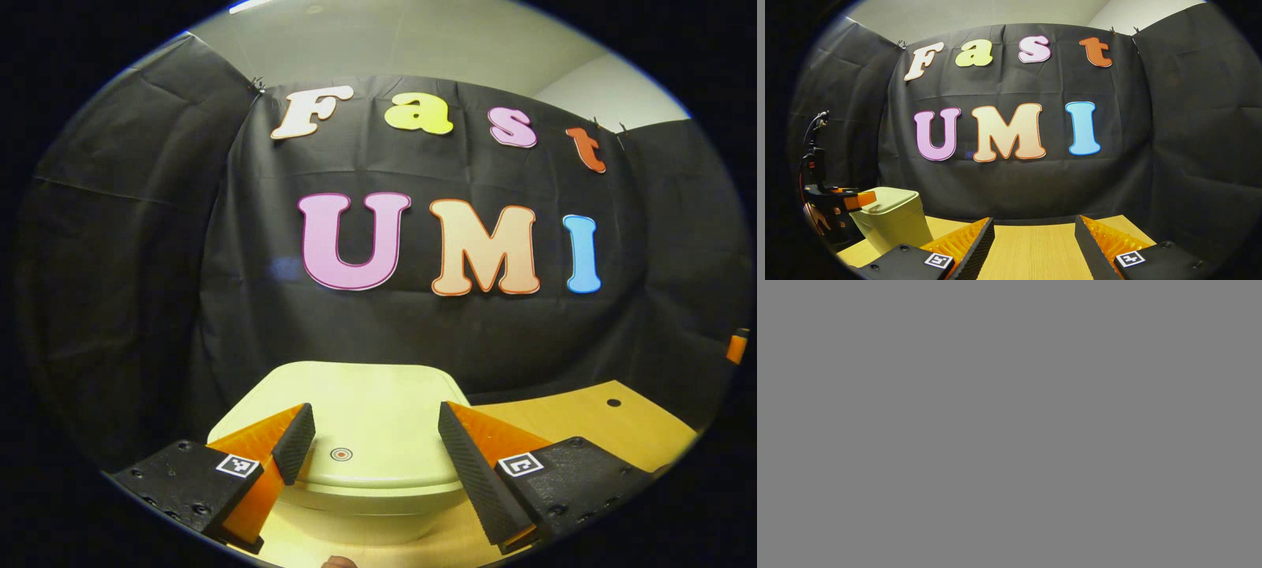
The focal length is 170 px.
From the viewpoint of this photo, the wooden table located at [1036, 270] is 35.6 centimetres away.
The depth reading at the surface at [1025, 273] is 34.3 centimetres.
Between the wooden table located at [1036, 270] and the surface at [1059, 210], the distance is 48.9 centimetres.
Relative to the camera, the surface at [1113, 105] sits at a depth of 81.2 centimetres.
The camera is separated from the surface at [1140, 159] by 77.9 centimetres.
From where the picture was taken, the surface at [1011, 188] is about 83.4 centimetres away.
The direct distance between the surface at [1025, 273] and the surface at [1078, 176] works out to 59.7 centimetres.
